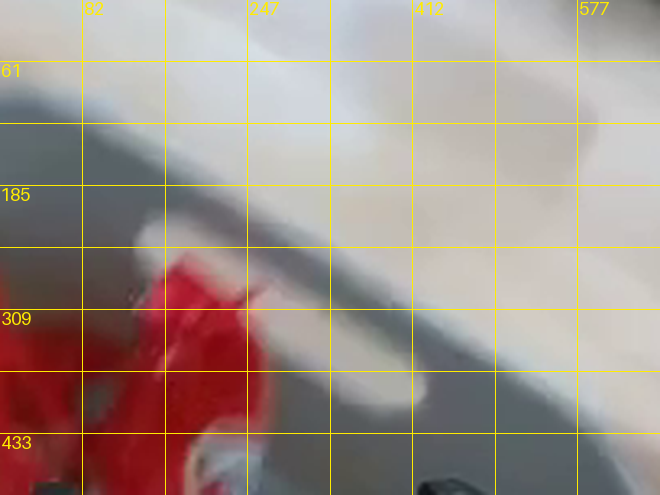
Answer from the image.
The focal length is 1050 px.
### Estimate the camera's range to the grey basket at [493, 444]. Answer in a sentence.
In this image, the depth of the grey basket at [493, 444] is roughly 186 mm.

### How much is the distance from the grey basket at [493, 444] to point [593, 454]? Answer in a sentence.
distance from the grey basket at [493, 444] to point [593, 454] is roughly 17 mm

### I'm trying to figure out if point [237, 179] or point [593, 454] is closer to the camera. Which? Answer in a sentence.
Of the two, point [237, 179] and point [593, 454], the one nearest the camera is point [593, 454].

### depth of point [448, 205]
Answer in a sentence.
From where the picture was taken, point [448, 205] is about 289 mm away.

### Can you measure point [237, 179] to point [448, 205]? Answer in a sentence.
distance from point [237, 179] to point [448, 205] is roughly 57 mm

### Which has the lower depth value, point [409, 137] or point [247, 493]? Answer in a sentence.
Checking point [409, 137] against point [247, 493], the one with less depth is point [247, 493].

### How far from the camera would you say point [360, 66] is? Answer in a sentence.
From where the picture was taken, point [360, 66] is about 299 mm away.

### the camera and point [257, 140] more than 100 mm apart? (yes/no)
Yes.

